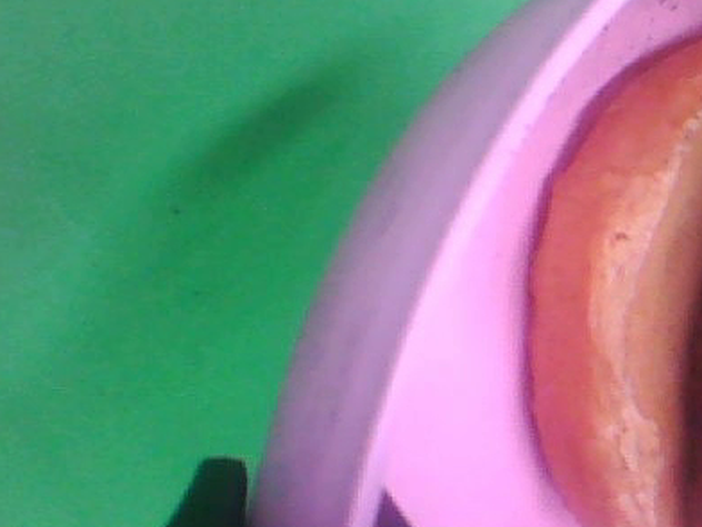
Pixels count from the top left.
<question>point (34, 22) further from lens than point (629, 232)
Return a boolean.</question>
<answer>True</answer>
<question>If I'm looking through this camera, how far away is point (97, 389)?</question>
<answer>23.3 centimetres</answer>
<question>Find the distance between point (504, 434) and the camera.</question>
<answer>15.0 centimetres</answer>
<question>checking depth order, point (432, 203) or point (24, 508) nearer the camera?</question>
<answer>Point (432, 203)</answer>
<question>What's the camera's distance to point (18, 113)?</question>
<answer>20.5 centimetres</answer>
